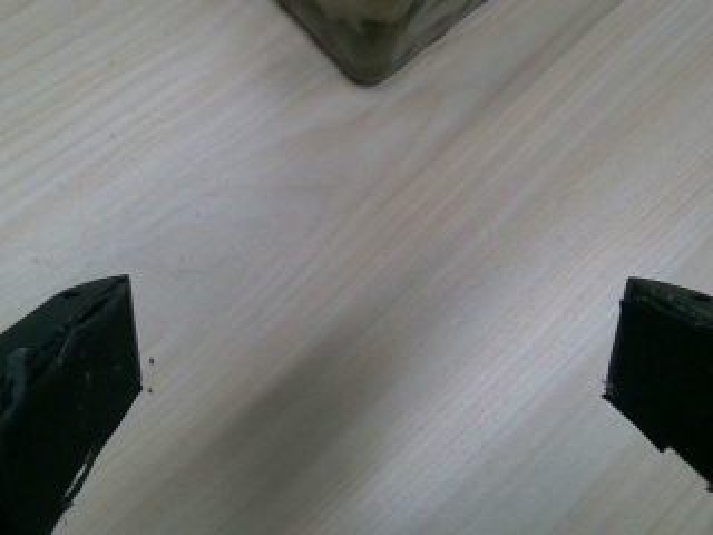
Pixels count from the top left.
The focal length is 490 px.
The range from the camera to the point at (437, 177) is 173 millimeters.
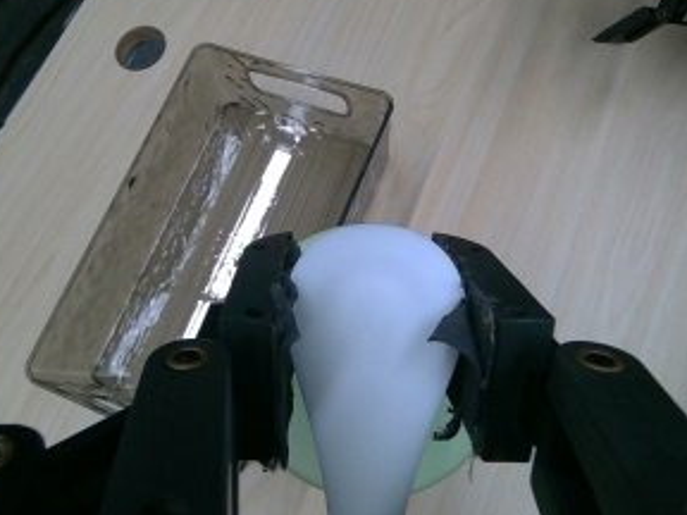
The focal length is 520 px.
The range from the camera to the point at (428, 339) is 89 millimeters.
